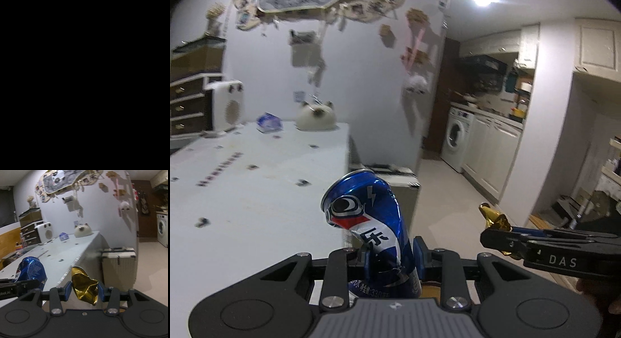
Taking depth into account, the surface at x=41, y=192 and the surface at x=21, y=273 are 1.331 m apart.
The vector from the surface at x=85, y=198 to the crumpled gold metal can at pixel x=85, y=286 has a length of 1.041 m.
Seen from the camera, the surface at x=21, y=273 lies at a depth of 0.169 m.
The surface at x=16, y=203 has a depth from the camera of 1.247 m.
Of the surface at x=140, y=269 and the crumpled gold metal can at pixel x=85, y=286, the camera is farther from the surface at x=140, y=269.
